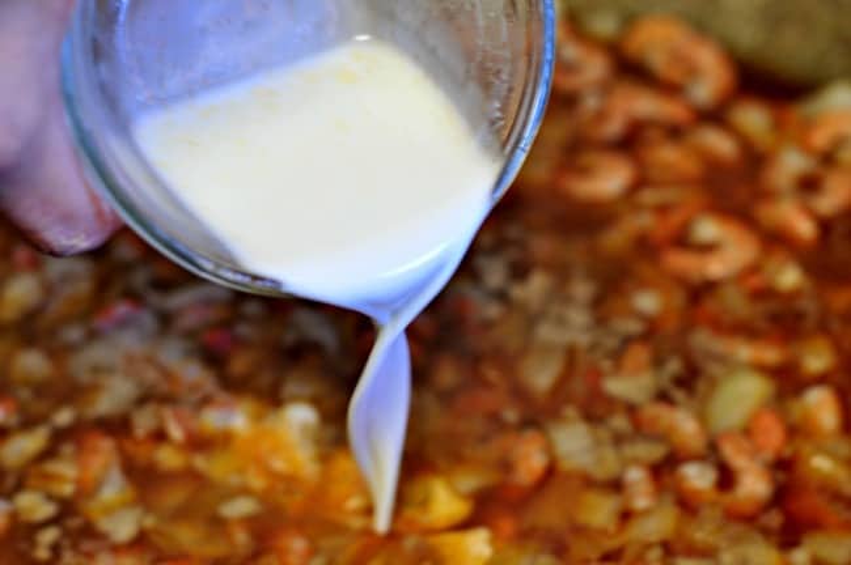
> distance camera the cooked shrimp @ x=681, y=59
49cm
> Quick one: the spot at pixel x=572, y=425 nearer the lens than the spot at pixel x=591, y=38? Yes or no?
yes
> How much distance separates the camera from the spot at pixel x=725, y=315?
43cm
